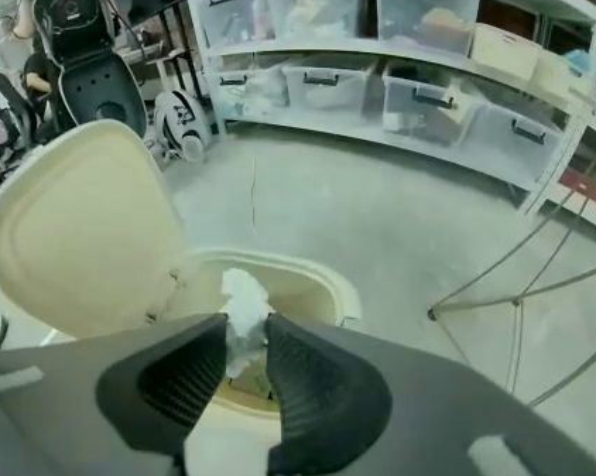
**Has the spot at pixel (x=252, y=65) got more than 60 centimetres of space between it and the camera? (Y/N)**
Y

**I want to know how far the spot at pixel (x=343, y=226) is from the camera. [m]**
0.88 metres

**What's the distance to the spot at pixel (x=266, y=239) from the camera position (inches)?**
33 inches

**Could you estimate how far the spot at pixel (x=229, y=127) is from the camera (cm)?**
149 centimetres

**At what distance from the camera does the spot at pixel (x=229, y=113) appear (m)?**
1.17 metres

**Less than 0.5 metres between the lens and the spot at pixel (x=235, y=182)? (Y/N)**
N

